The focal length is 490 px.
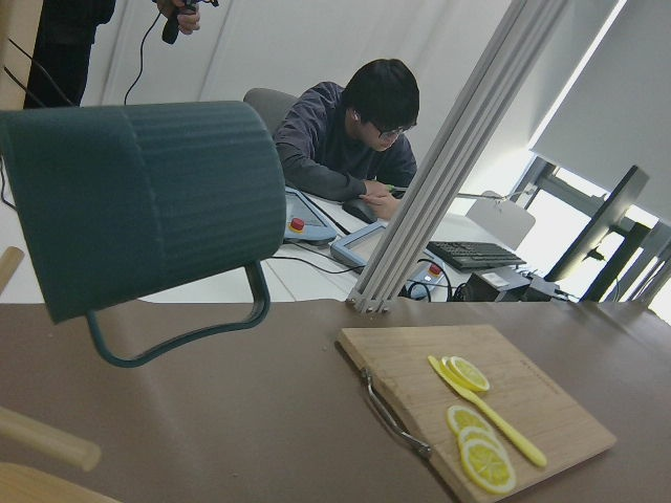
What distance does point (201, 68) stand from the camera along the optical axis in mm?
2335

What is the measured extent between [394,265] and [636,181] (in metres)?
0.776

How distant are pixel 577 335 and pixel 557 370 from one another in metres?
0.228

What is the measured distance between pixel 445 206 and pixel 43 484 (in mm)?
503

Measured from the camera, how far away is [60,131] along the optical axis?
168mm

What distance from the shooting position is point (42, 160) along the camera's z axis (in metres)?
0.161

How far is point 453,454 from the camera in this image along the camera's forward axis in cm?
47.8

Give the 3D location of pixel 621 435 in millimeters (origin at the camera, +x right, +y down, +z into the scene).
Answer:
(413, 262, 703)

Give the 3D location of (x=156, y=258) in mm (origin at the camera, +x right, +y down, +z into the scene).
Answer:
(-68, 1, 185)

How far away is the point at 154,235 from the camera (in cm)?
18.1

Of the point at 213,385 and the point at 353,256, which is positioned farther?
the point at 353,256

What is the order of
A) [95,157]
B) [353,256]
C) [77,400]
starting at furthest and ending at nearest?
[353,256] → [77,400] → [95,157]

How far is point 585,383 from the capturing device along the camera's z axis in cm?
80.5

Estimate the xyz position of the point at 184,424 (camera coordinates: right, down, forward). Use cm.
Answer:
(-12.3, 13.8, 39.5)

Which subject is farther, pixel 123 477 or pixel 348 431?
pixel 348 431

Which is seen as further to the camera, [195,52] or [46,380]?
[195,52]

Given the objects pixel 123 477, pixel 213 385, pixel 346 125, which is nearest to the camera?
pixel 123 477

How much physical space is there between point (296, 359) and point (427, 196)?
252 millimetres

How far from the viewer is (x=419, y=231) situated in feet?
2.069

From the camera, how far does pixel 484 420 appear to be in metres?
0.548

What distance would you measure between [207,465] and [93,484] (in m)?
0.080

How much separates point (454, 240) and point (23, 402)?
1.373 meters

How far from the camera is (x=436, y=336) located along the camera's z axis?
0.682 m
